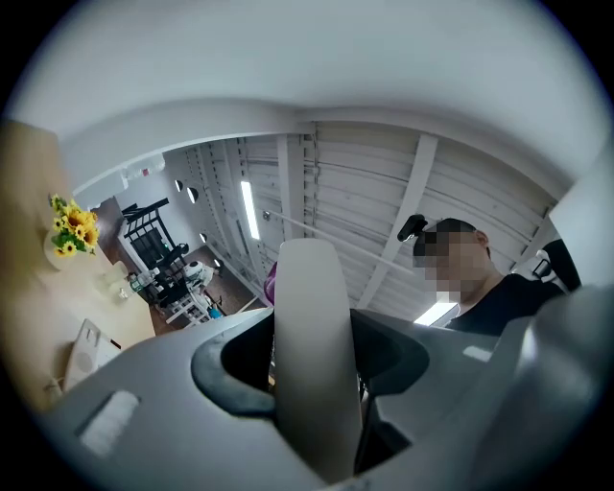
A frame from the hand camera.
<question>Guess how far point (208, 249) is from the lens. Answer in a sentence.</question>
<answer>Along the camera's viewing axis, point (208, 249) is 5.64m out.</answer>
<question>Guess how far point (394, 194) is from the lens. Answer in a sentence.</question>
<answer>Along the camera's viewing axis, point (394, 194) is 1.51m out.</answer>
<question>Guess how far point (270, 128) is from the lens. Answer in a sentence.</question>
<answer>Along the camera's viewing axis, point (270, 128) is 1.16m out.</answer>
